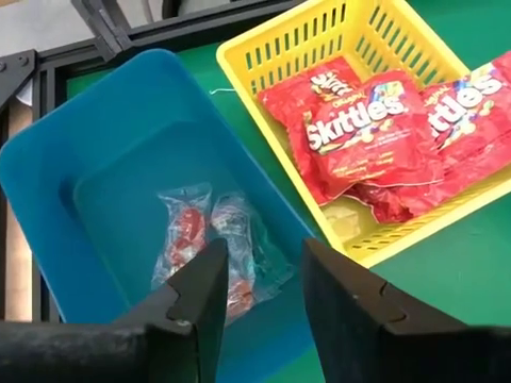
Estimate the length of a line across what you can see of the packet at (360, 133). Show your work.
Real size ≈ 5.6 cm
Edges: (348, 93), (376, 185)
Apparent size = √((376 - 348)² + (185 - 93)²) = 96 px
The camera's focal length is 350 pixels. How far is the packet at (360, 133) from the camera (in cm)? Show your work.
Distance = focal length × real size / apparent size = 350 × 5.6 / 96 = 20.4 cm
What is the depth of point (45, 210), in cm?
22.1
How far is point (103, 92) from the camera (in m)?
0.216
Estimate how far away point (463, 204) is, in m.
0.170
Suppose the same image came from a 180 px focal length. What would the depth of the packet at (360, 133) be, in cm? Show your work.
Distance = focal length × real size / apparent size = 180 × 5.6 / 96 = 10.5 cm
